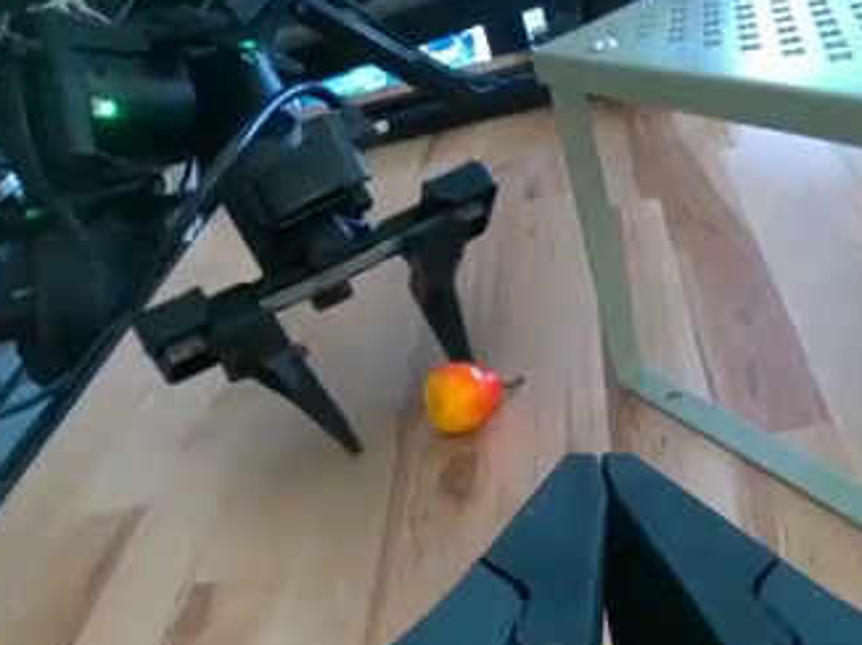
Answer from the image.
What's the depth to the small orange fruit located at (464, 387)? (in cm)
38.0 cm
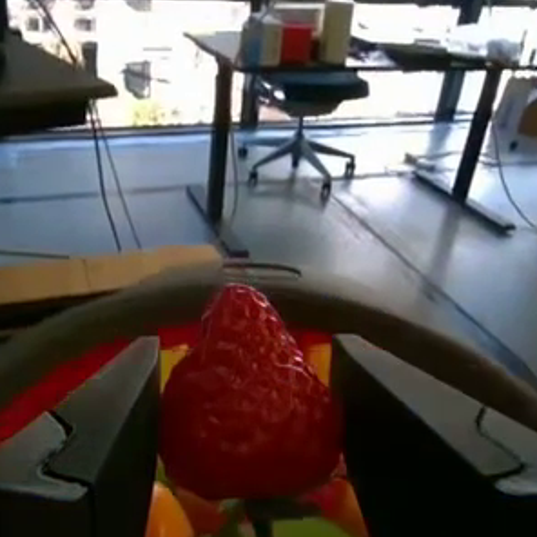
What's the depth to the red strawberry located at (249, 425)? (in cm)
8.4 cm
